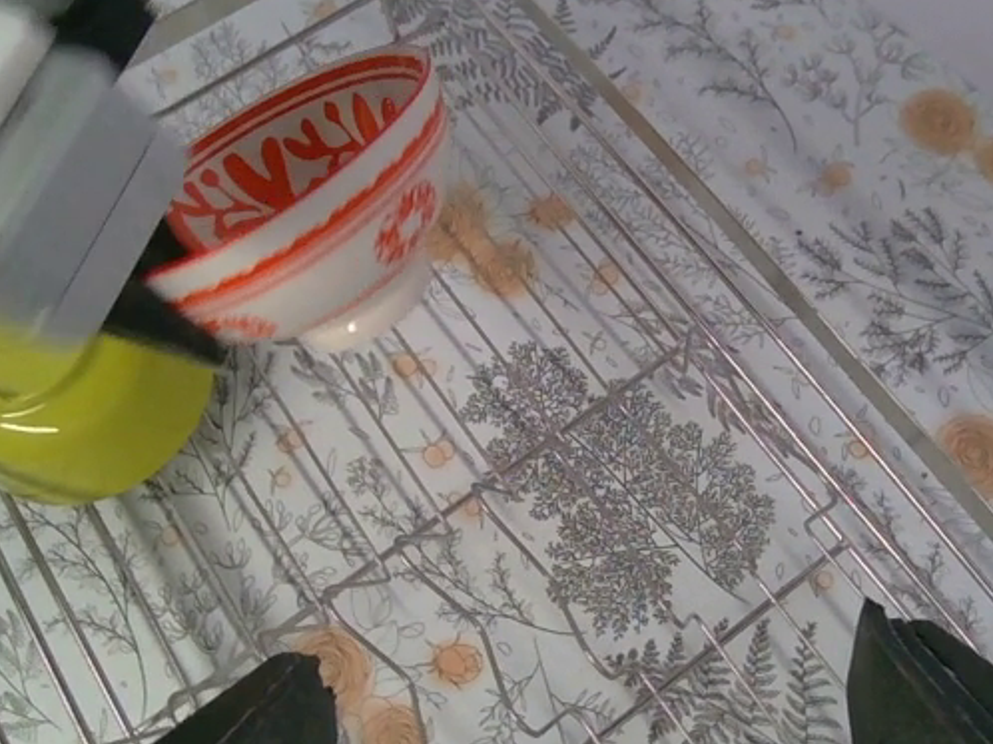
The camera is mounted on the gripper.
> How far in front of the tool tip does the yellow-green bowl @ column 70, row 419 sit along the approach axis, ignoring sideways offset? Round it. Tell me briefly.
21 cm forward.
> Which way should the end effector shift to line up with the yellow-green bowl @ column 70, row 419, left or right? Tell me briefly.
Easy: left.
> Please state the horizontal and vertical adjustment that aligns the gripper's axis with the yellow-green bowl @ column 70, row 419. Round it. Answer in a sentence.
Move 20 cm left and 8 cm down.
